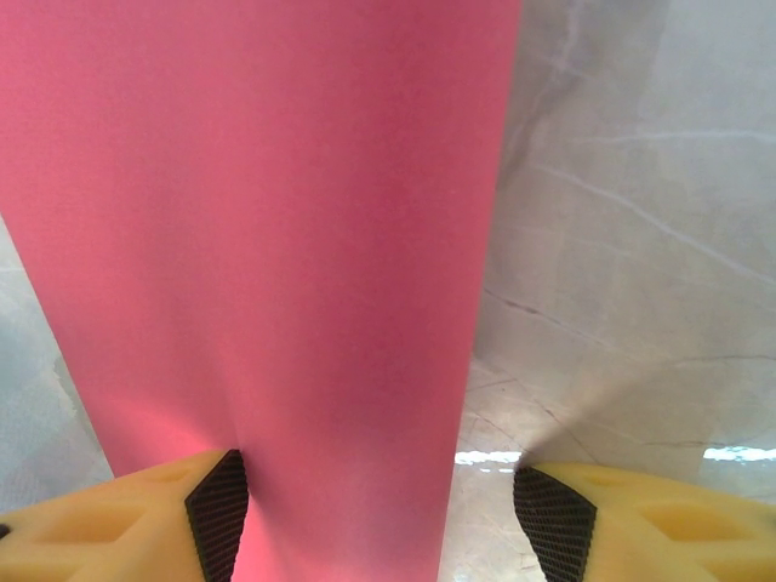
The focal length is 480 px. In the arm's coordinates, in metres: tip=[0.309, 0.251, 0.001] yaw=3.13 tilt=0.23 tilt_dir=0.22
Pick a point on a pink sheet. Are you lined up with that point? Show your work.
Pink sheet: at (246, 187)
Where the gripper would land: (389, 472)
Error right in the image ≈ -0.020 m
Error up in the image ≈ 0.056 m
Image right, in the arm's axes = (cos(yaw), sin(yaw)) = (cos(3.13), sin(3.13)) = (-1.000, 0.012)
Image up, in the arm's axes = (-sin(yaw), cos(yaw)) = (-0.012, -1.000)
Move = error right × image right + error up × image up = -0.020 × (-1.000, 0.012) + 0.056 × (-0.012, -1.000) = (0.019, -0.056) m
Goal = tip + move = (0.309, 0.251) + (0.019, -0.056) = (0.328, 0.195) m
Distance to move = √(0.019² + (-0.056)²) = 0.059 m
Lined up (within 0.02 m)? 0.059 ≥ 0.02, so no
